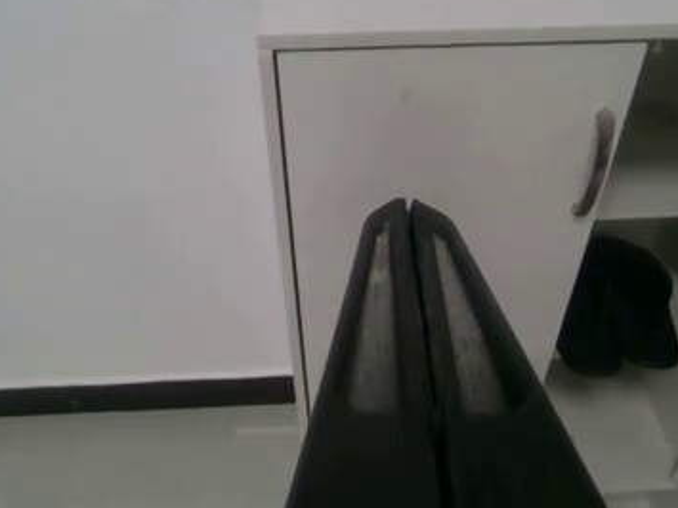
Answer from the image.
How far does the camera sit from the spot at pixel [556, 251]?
45.0 centimetres.
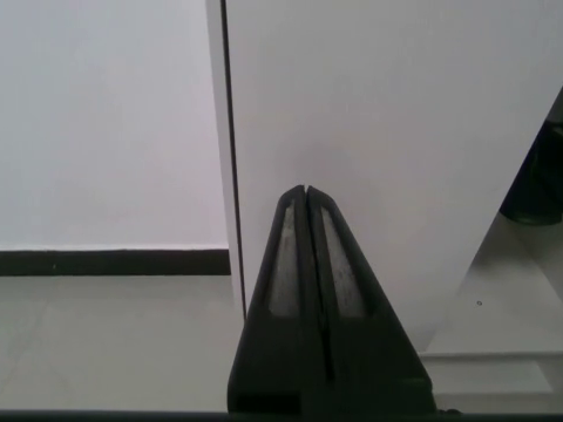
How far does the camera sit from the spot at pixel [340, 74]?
22.6 centimetres.
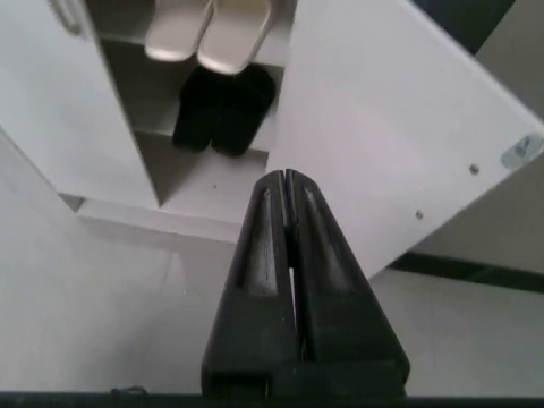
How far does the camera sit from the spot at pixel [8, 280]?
84.5 centimetres.
